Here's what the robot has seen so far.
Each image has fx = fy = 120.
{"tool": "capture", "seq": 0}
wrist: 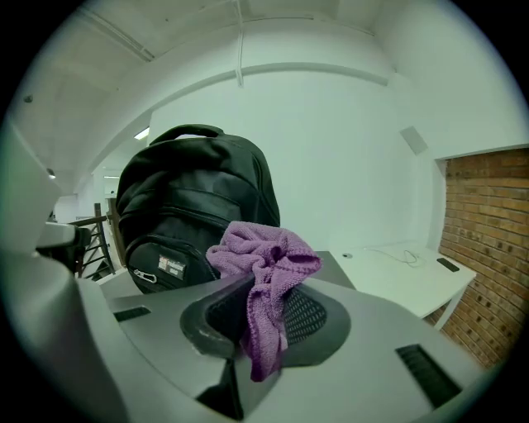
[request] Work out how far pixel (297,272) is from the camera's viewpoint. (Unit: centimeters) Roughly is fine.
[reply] 8 centimetres
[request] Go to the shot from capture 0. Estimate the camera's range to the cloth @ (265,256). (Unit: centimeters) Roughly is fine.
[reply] 11 centimetres
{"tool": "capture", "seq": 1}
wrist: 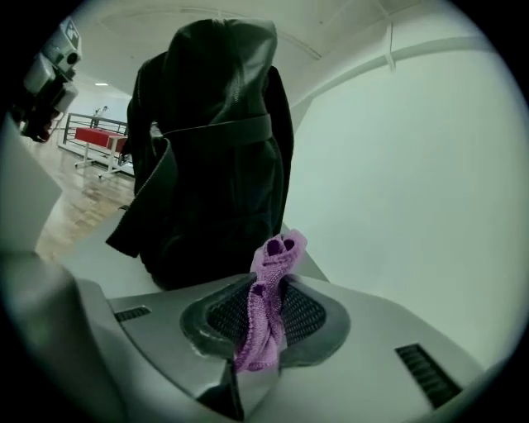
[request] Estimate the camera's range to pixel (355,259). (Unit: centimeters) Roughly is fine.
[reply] 38 centimetres
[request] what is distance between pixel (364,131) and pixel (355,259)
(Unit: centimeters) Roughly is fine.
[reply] 62 centimetres
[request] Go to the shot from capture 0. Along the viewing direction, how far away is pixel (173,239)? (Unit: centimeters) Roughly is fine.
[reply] 16 centimetres
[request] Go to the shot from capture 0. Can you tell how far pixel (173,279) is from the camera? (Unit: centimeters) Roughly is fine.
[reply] 15 centimetres
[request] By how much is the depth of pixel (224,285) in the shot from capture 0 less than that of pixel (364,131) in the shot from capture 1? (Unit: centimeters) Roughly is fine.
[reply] 39 centimetres
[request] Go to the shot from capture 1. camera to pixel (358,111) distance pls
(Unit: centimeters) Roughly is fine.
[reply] 51 centimetres
